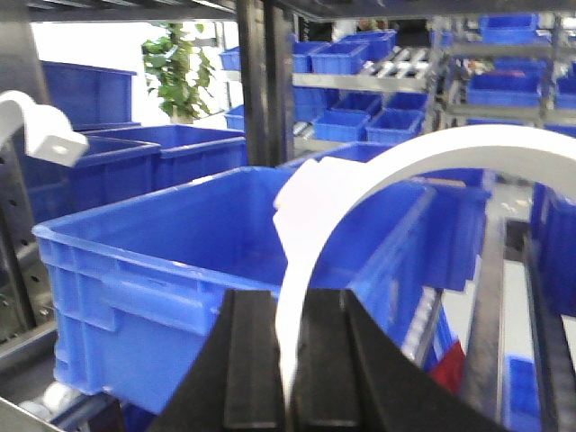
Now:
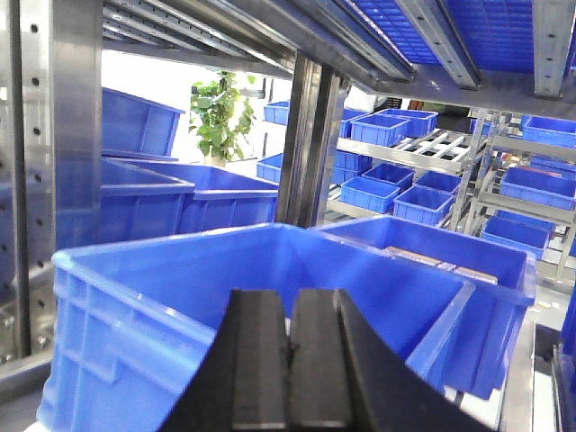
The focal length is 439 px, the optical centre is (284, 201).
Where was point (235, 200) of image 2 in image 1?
[203, 153]
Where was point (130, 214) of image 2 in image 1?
[102, 183]
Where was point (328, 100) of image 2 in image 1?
[275, 35]
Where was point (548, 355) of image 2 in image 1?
[519, 245]
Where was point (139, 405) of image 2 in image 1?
[143, 344]
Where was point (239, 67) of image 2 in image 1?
[182, 16]
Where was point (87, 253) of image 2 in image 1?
[65, 222]
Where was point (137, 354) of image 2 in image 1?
[130, 299]
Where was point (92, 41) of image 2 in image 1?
[19, 16]
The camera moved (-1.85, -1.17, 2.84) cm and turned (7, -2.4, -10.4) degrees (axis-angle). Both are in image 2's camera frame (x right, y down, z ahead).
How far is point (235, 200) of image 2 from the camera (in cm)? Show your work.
Match in image 1: (203, 153)
Lens distortion: small
With the camera's turn undone = (203, 153) rotated by (-7, 2.4, 10.4) degrees = (227, 195)
Disparity in x = 227 - 235 = -8 px, too small to triangulate
Depth by eye ~ 98.8 cm
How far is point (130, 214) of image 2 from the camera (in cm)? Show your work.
Match in image 1: (102, 183)
Lens distortion: small
With the camera's turn undone = (102, 183) rotated by (-7, 2.4, 10.4) degrees = (125, 206)
Disparity in y = 206 - 214 = -8 px, too small to triangulate
Depth by eye ~ 74.4 cm
